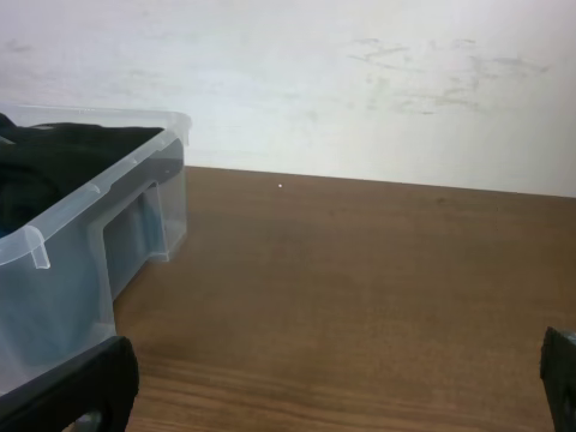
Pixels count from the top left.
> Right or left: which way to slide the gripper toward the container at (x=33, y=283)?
Left.
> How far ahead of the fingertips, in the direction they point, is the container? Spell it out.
Twelve centimetres.
